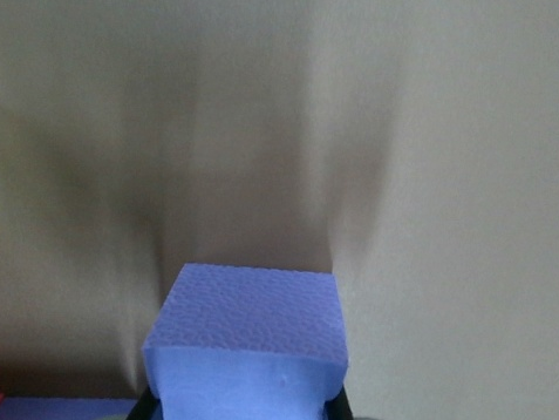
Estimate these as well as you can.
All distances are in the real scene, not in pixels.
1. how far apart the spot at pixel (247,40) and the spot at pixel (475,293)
Roughly 0.134 m in a straight line.
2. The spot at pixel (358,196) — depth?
It's roughly 0.175 m from the lens.
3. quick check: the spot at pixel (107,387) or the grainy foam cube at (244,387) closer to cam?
I'd say the grainy foam cube at (244,387).
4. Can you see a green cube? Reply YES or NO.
NO.
